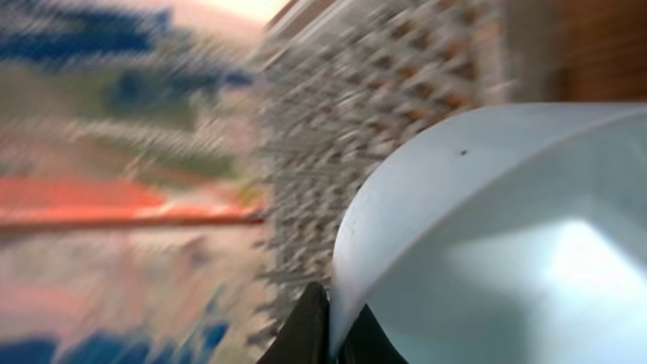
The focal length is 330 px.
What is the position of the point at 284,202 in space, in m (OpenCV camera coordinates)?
(-0.075, 0.036, 0.593)

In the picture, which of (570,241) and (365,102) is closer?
(570,241)

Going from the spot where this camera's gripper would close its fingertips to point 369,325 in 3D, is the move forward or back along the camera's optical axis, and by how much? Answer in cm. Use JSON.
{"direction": "back", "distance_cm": 2.9}

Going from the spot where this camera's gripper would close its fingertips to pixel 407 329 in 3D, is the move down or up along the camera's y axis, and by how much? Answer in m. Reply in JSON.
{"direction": "down", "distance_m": 0.021}

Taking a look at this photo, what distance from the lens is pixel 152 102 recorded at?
590 millimetres

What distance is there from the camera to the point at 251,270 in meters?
0.684

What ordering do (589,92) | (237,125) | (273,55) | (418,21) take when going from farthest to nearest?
(237,125)
(273,55)
(418,21)
(589,92)

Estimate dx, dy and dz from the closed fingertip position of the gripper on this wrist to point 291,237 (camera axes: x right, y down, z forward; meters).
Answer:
(-0.059, 0.061, 0.477)

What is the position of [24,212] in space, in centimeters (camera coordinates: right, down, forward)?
(-45.0, 4.5, 48.5)

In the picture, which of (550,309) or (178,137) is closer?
(550,309)

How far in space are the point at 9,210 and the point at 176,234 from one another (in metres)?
0.233

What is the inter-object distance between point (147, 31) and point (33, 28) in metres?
0.158

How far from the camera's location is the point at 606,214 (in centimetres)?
10.6

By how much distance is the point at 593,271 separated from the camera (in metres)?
0.112

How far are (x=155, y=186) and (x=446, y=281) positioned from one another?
0.585m

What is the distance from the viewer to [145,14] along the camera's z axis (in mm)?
590

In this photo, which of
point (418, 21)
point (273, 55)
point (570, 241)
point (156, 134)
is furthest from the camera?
point (156, 134)

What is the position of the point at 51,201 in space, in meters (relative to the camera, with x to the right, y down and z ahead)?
(-0.425, 0.029, 0.502)

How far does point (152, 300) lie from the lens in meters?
0.576

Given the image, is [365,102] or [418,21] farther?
[365,102]

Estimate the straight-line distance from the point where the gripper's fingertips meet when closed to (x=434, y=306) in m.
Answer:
0.051

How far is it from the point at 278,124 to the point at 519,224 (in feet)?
1.730

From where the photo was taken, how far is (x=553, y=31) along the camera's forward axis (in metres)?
0.264

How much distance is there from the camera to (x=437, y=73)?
342 mm

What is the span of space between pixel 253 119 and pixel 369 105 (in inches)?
13.81

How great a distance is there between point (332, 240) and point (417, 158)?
39.1 centimetres

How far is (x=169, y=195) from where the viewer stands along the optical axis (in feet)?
1.970
